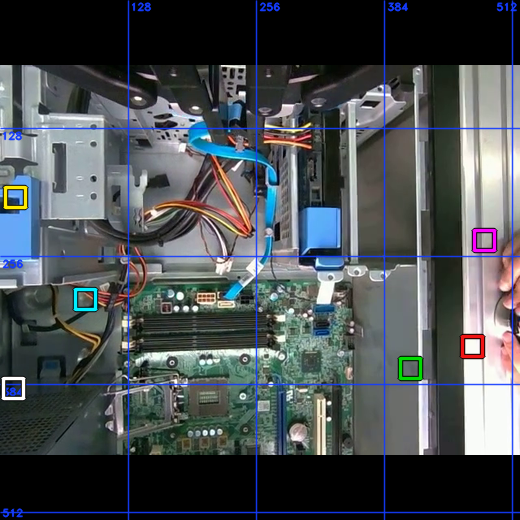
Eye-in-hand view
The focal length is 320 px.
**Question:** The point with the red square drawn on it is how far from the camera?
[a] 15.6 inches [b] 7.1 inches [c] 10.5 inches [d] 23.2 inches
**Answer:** a

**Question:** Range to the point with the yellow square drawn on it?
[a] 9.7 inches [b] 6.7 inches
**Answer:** b

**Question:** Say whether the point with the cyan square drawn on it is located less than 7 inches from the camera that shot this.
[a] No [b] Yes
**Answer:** a

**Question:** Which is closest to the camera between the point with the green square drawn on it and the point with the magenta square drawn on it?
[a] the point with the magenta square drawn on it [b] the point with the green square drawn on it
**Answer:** b

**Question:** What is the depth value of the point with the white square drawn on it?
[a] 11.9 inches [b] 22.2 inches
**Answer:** a

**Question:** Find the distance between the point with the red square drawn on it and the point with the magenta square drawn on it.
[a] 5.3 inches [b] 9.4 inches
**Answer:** a

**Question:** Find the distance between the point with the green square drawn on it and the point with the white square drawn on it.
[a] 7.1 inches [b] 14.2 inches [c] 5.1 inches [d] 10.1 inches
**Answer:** b

